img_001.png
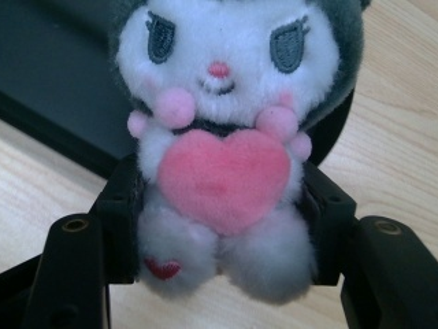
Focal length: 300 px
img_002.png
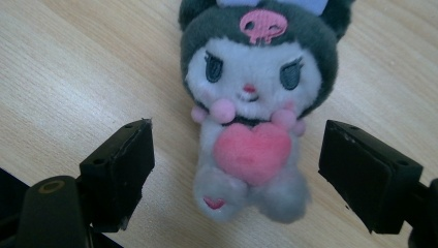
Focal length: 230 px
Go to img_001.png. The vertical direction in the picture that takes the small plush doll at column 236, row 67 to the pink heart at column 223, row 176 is down.
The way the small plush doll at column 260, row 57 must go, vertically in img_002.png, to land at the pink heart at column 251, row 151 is down.
